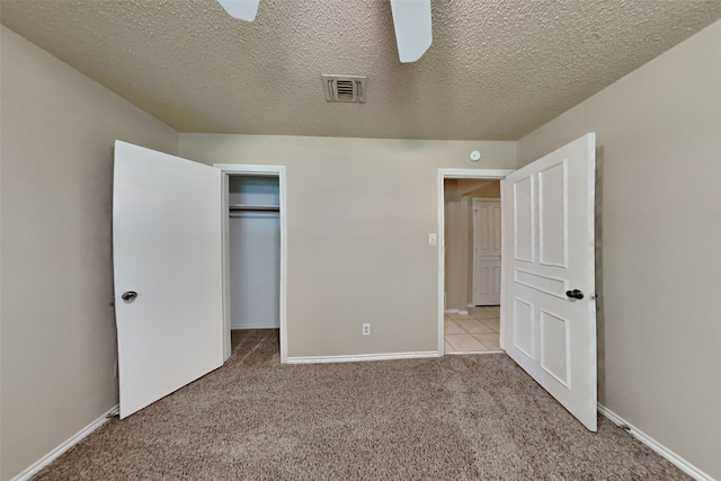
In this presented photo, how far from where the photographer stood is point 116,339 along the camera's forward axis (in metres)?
1.69

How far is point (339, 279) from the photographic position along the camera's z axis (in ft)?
7.82

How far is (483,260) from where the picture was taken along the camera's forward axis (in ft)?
14.2

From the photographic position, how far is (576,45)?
4.01 ft

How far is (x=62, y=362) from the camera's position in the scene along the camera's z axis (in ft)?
4.49

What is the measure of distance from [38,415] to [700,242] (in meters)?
3.49

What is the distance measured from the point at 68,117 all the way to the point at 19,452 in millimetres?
1782

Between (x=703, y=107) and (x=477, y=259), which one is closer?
(x=703, y=107)

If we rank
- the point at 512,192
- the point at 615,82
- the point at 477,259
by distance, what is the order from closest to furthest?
the point at 615,82, the point at 512,192, the point at 477,259

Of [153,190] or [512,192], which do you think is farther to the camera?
[512,192]

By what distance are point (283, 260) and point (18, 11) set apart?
1903 mm

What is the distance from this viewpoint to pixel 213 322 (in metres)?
2.15

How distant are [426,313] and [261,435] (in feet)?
5.45

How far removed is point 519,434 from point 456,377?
0.60m

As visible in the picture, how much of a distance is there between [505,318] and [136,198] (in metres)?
3.38

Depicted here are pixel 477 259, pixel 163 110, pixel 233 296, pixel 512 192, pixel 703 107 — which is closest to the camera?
pixel 703 107

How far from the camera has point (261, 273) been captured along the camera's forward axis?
328cm

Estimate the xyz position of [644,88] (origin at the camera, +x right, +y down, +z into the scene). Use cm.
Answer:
(165, -88, 139)

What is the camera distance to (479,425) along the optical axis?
1564mm

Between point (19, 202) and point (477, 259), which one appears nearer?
point (19, 202)

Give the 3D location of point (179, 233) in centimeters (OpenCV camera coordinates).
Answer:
(-145, -5, 192)

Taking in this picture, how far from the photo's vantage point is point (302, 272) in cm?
235

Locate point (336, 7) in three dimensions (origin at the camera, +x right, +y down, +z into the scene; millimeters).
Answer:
(-103, -990, 1019)
